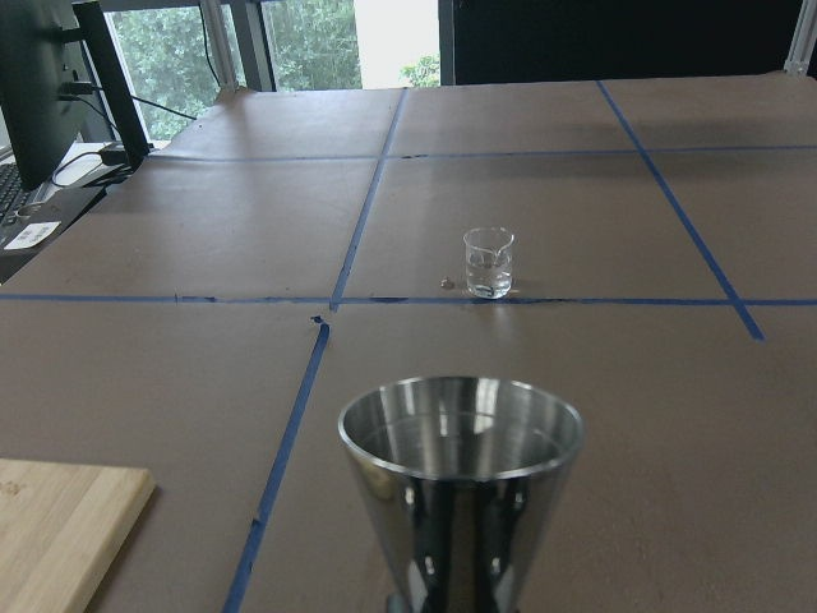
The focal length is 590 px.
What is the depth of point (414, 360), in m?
0.54
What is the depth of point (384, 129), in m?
1.06
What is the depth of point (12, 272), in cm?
82.6
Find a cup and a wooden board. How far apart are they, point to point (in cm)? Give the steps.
Cup: pixel (494, 271), depth: about 59.8 cm
Wooden board: pixel (69, 516), depth: about 39.6 cm
Offset across the image: about 36.0 cm
Depth offset = 59.8 - 39.6 = 20.2 cm
Distance = sqrt(offset across the image^2 + depth offset^2) = sqrt(36.0^2 + 20.2^2) = 41.3 cm
